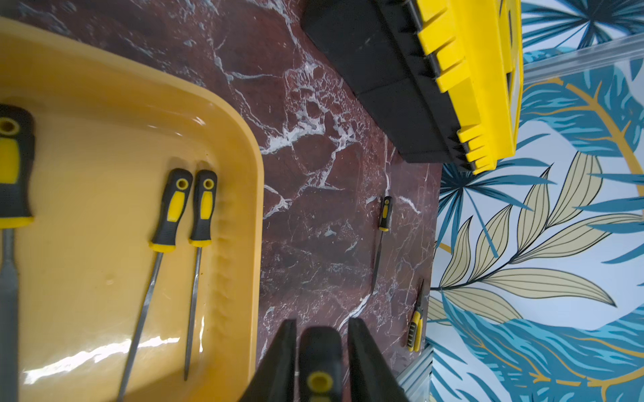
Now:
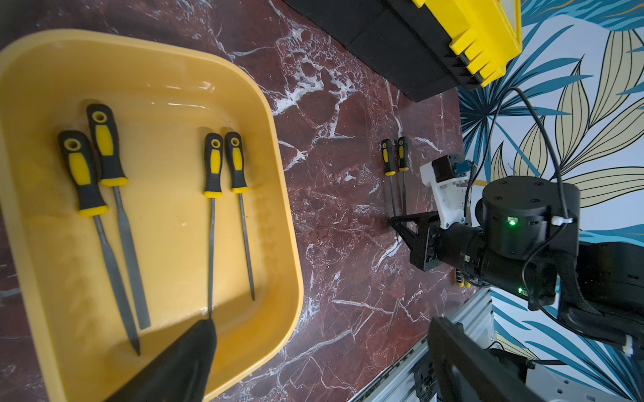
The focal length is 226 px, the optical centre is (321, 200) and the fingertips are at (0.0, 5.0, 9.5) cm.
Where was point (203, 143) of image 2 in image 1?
[165, 180]
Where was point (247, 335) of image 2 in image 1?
out of view
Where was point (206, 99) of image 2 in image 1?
[184, 126]
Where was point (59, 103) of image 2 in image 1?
out of view
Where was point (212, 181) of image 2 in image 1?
[165, 230]
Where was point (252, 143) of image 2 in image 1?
[229, 191]
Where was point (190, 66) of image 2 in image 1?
[169, 95]
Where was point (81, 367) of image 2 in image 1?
out of view
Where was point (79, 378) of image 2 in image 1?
out of view
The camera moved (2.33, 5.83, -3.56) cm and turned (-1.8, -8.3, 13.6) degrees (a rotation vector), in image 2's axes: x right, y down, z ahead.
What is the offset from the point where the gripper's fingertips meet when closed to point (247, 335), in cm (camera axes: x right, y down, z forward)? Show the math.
In image 1: out of view, so can't triangulate
Estimated depth ≈ 21.8 cm
Right of the camera ≈ -7.2 cm
Down from the camera ≈ 12.3 cm
Offset = (right, down, depth) - fingertips = (-7.2, 12.3, 21.8) - (0.0, 5.0, 9.5) = (-7.2, 7.3, 12.3) cm
Between the fingers? no
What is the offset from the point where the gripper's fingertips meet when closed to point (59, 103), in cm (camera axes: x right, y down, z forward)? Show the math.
In image 1: out of view, so can't triangulate
Estimated depth ≈ 16.5 cm
Right of the camera ≈ -19.2 cm
Down from the camera ≈ -6.6 cm
Offset = (right, down, depth) - fingertips = (-19.2, -6.6, 16.5) - (0.0, 5.0, 9.5) = (-19.2, -11.6, 7.0) cm
Between the fingers? no
